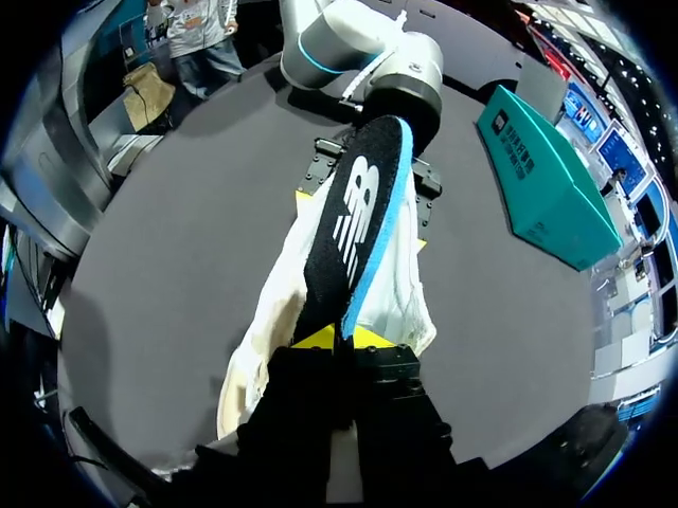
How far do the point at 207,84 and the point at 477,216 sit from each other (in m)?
1.644

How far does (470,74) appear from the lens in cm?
153.4

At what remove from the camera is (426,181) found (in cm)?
19.9

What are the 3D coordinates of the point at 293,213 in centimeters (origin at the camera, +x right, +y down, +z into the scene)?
(-5.4, -3.3, 23.8)

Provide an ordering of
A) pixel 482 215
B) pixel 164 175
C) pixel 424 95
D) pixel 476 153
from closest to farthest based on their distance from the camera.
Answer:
pixel 424 95
pixel 164 175
pixel 482 215
pixel 476 153

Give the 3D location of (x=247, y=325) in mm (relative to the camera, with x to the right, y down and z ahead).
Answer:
(-85, 72, 177)

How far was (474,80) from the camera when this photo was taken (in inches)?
62.18

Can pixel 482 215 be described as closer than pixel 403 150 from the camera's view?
No

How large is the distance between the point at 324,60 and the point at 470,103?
0.609 m

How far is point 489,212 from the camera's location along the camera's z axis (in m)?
0.301

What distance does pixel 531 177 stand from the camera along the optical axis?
257 millimetres

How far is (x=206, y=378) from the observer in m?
0.145

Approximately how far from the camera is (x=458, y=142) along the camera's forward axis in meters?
0.384

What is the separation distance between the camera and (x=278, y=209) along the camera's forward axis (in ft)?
0.778

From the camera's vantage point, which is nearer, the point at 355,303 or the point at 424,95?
the point at 355,303

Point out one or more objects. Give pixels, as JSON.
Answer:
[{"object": "insole", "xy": [355, 221]}, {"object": "shoe", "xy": [400, 302]}]

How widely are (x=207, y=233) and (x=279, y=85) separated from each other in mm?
371
